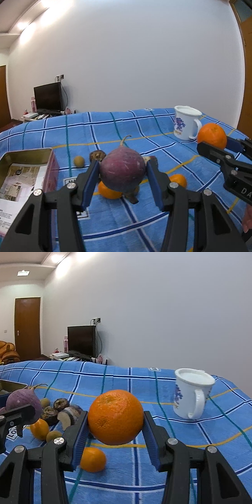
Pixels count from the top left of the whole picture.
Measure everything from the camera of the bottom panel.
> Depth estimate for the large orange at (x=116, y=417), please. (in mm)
~94 mm
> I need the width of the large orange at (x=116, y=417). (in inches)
~1.7 in
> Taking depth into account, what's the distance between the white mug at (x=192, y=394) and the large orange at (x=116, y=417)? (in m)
~0.223 m
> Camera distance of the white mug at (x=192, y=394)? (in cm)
~25.1 cm
